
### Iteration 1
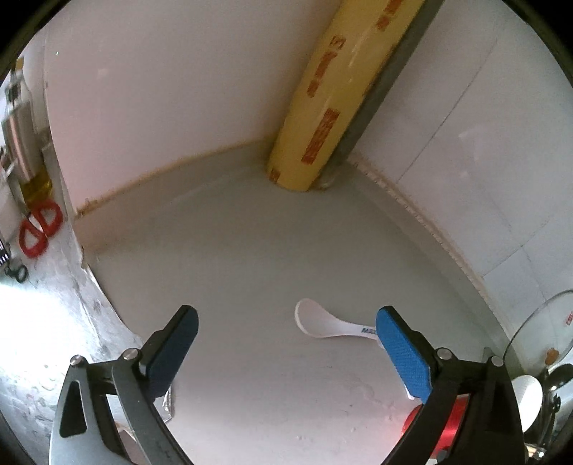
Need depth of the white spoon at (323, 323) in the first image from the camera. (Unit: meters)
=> 0.231

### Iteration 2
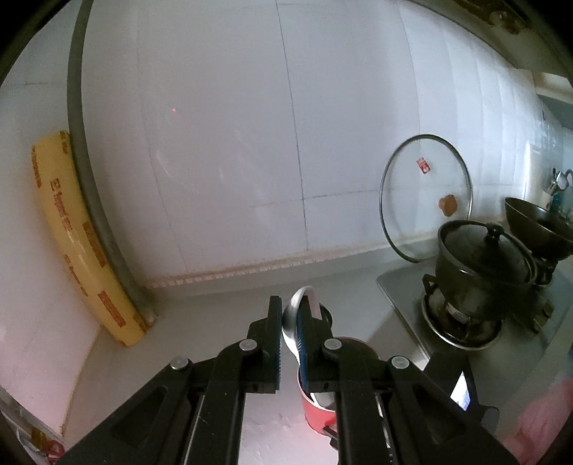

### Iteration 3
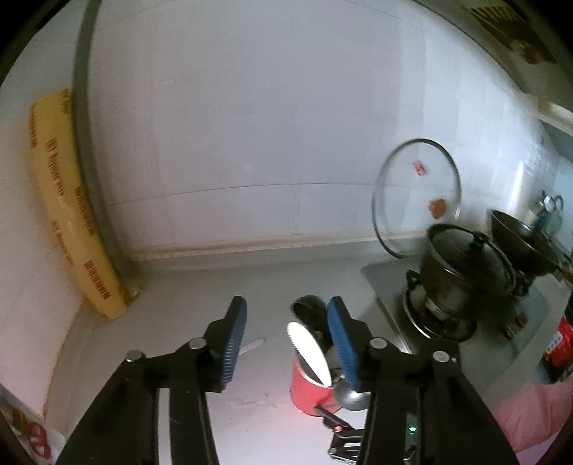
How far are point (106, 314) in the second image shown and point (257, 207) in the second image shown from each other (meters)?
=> 0.390
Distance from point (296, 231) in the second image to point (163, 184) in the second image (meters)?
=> 0.303
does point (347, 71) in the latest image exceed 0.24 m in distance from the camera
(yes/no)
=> yes
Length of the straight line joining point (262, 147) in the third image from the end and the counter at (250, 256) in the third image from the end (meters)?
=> 0.193
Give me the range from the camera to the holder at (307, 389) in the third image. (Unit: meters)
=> 0.181
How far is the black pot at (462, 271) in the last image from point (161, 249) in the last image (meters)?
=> 0.612
